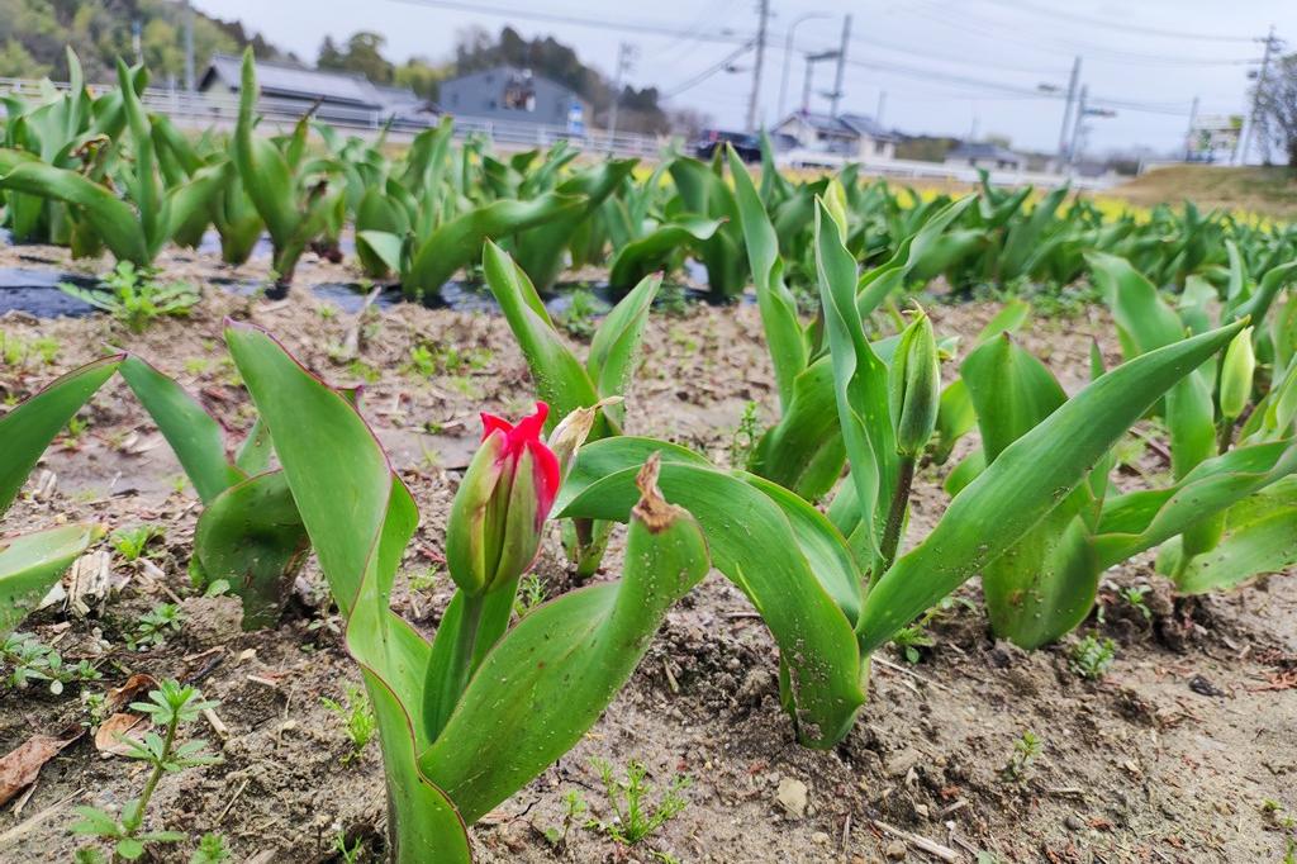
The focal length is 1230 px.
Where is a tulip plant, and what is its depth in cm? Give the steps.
Position in the image: (866, 518)
Edges: (560, 513), (1240, 326)
Apparent size = √((1240 - 560)² + (513 - 326)²) = 705 px
True size ≈ 29.0 cm
Distance from the camera = focal length × true size / apparent size = 1230 × 29.0 / 705 = 50.6 cm
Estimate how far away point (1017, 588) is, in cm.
52.6
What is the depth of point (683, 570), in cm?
49.1
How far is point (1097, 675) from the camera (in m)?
0.528
